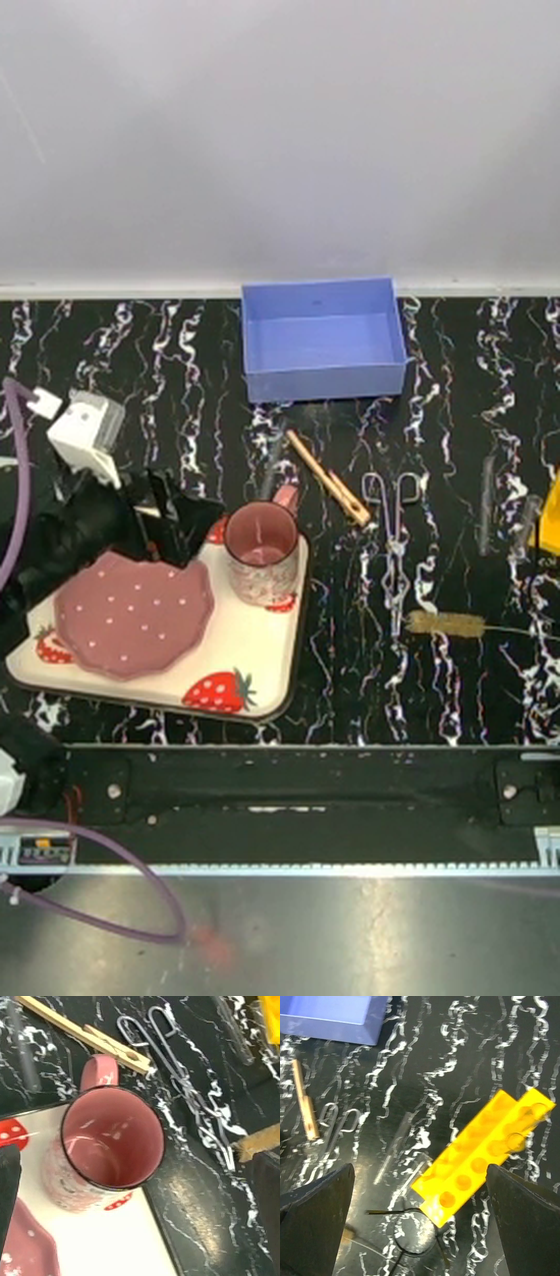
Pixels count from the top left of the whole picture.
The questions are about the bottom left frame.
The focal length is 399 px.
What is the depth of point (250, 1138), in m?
0.485
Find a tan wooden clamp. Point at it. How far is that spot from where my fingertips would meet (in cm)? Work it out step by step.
Where the fingertips would meet: at (137, 1158), depth ≈ 14.9 cm
Tan wooden clamp: at (82, 1032), depth ≈ 46.9 cm
Forward = object depth - fingertip depth = 46.9 - 14.9 = 32.0 cm
Right of the fingertips ≈ -6.9 cm
Down from the fingertips ≈ -10.7 cm
Straight-line distance = √(forward² + right² + down²) = √(32.0² + (-6.9)² + (-10.7)²) = 34.4 cm
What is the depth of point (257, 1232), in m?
0.458
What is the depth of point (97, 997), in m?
0.511
